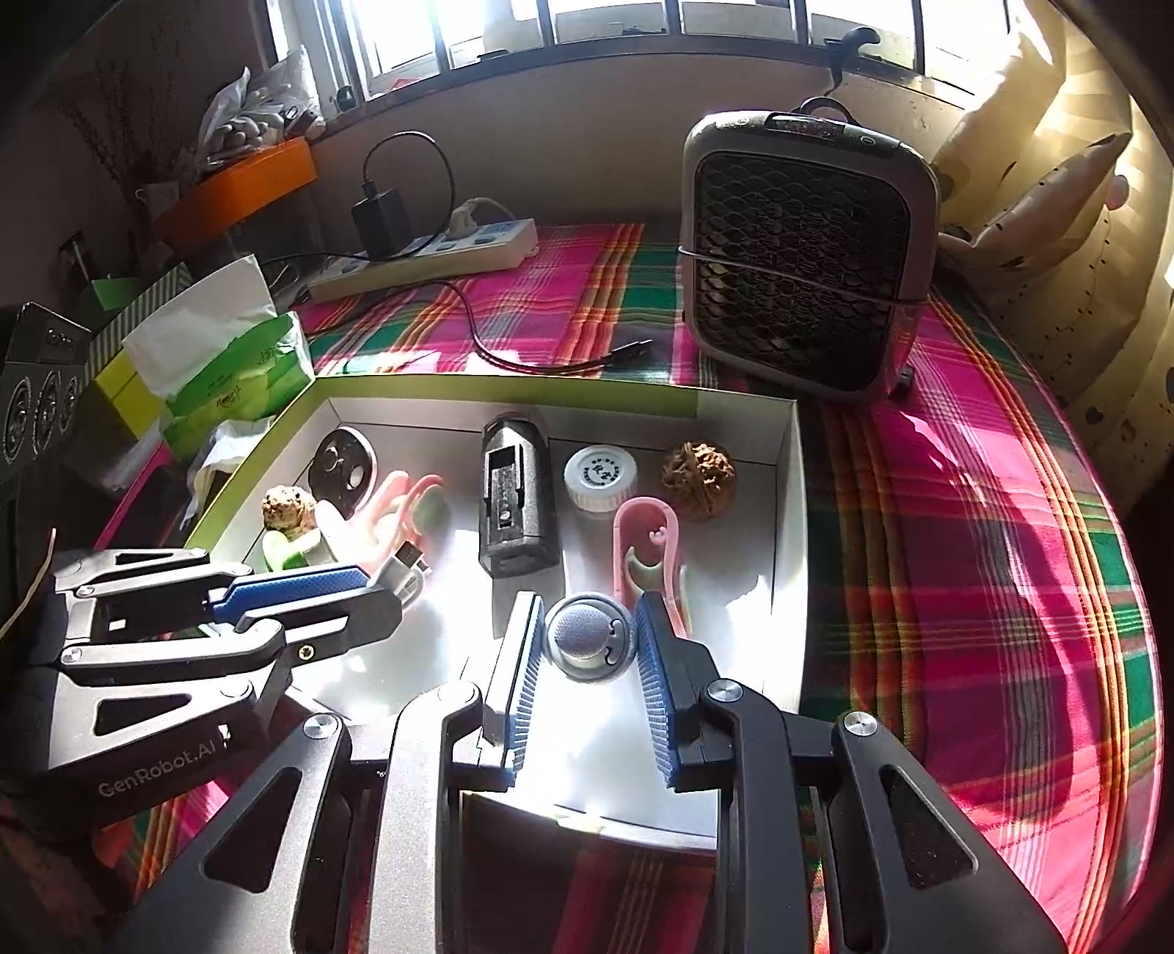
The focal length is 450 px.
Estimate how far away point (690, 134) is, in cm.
15.0
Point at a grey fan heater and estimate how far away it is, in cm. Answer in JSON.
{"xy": [808, 223], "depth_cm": 13.9}
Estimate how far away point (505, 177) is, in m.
0.43
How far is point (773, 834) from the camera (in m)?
0.04
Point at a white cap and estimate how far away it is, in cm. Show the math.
Position in the image: (601, 472)
Endpoints: (564, 479), (635, 479)
Size in the image = 635 - 564 = 71 px
Physical size ≈ 2.5 cm
Distance = focal length × physical size / size in the image = 450 × 2.5 / 71 = 15.8 cm
